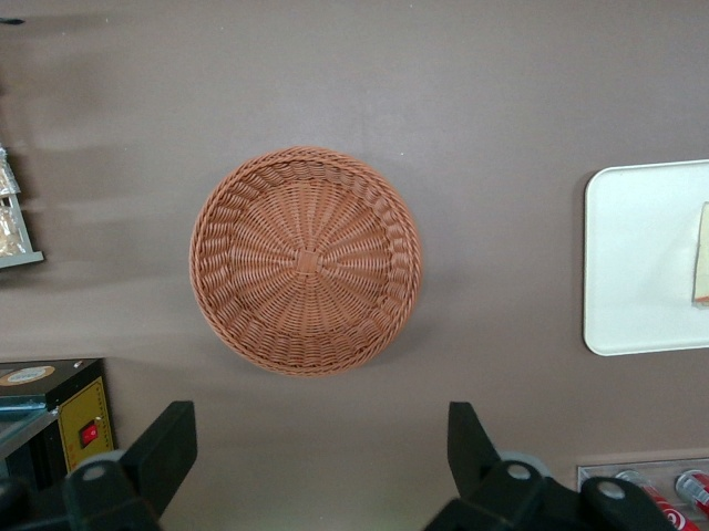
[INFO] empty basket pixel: <305, 260>
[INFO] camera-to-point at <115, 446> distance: 0.628m
